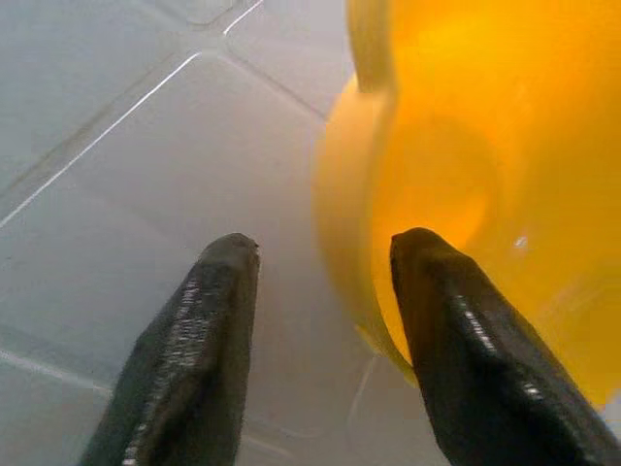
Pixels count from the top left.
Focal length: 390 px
1. distance from camera to the spot at pixel (246, 314)? Roughly is fine.
Roughly 85 mm
2. Estimate how far from the lens the bowl near (467, 194) is. Roughly is fine.
Roughly 137 mm
3. At what distance from the camera does the spot at pixel (441, 446) appear? Roughly is fine.
Roughly 73 mm
4. The spot at pixel (24, 122) vs the spot at pixel (433, 399): how much deeper into the scene is the first? Roughly is fine.
Roughly 27 mm
